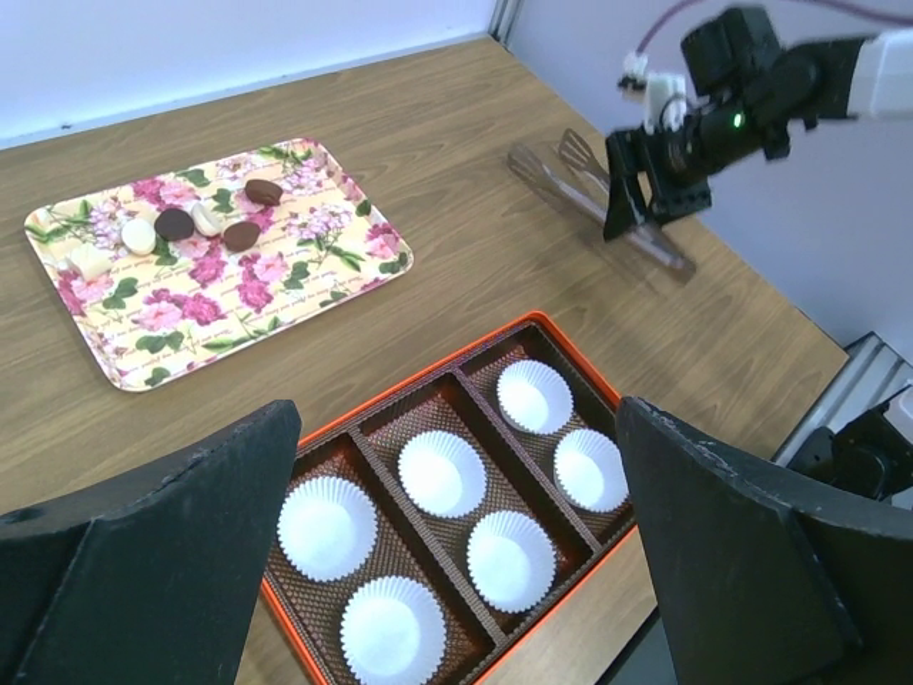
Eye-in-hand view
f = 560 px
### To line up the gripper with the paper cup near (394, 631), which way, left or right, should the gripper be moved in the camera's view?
Left.

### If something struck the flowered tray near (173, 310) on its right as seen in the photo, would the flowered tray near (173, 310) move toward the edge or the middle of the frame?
The edge.

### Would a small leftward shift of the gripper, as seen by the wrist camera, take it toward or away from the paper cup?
Toward.

